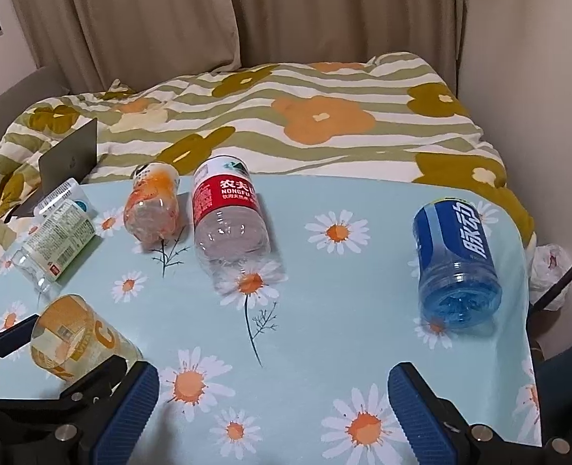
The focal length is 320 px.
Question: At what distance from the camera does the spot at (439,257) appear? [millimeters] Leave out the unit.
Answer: 206

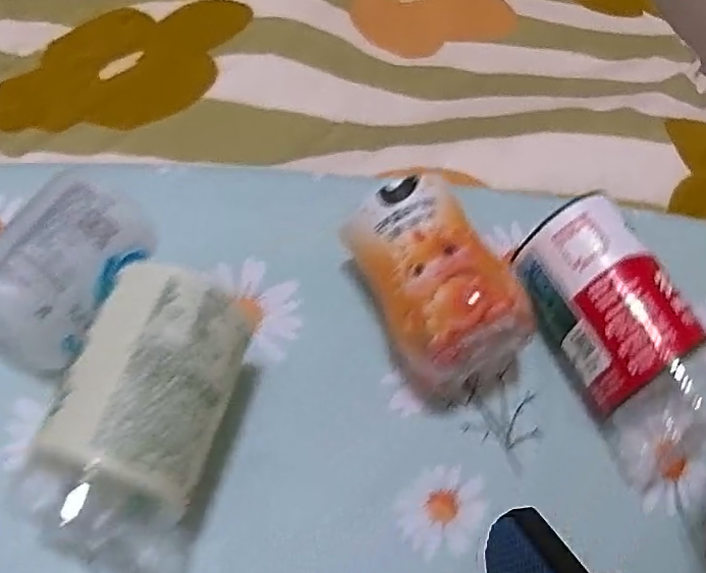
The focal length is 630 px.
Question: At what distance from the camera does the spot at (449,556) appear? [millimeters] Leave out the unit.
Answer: 243

